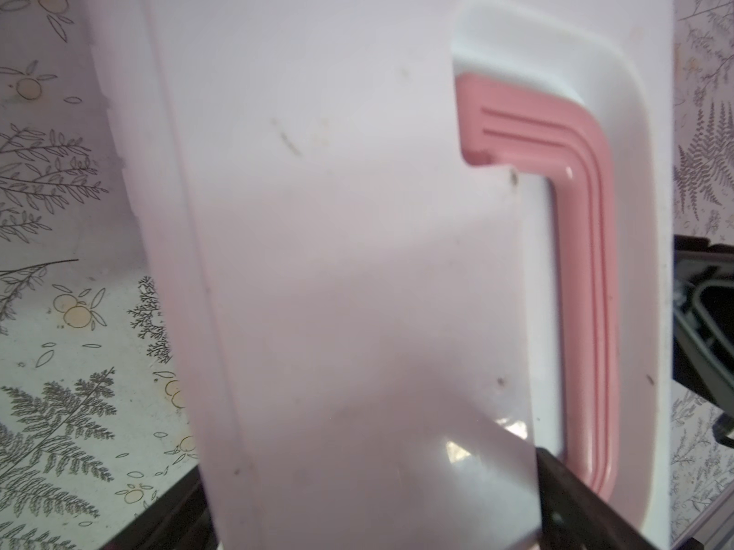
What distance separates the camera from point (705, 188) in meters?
0.300

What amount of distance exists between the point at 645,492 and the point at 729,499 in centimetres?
48.7

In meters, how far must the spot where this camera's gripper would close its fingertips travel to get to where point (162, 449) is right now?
0.138

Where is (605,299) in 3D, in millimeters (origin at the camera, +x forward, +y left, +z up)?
(86, -70, -7)

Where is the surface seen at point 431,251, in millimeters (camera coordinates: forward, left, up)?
(63, -13, 4)

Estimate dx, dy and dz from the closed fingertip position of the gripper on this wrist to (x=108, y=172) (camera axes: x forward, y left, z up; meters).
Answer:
(0.061, 0.125, 0.099)

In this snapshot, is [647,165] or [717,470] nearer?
[647,165]

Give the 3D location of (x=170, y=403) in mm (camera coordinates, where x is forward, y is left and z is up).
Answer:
(166, 103, -64)

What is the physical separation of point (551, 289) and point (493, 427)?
41mm

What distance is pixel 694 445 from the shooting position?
32.9 centimetres

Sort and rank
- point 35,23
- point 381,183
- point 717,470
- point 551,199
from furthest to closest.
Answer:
point 717,470 → point 35,23 → point 551,199 → point 381,183

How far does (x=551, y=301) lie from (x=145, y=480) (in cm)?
21.0

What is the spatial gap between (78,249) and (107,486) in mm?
112

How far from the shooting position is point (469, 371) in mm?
70

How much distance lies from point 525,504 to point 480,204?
0.073 meters

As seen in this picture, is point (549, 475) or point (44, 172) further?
point (44, 172)

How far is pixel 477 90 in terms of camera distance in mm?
65

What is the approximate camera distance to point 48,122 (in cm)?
14.5

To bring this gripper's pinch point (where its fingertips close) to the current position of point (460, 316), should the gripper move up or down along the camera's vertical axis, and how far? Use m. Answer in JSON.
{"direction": "up", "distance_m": 0.045}

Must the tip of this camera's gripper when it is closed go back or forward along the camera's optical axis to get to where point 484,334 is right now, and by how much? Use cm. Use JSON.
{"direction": "back", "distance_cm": 2.2}

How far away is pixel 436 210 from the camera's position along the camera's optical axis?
0.062 meters

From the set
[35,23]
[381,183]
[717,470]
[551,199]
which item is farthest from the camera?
[717,470]

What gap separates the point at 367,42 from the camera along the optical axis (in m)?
0.056

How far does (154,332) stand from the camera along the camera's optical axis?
16.2 centimetres

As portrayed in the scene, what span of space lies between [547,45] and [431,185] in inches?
1.86

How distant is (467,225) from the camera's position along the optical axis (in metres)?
0.064

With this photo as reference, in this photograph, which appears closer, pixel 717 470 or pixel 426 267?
pixel 426 267
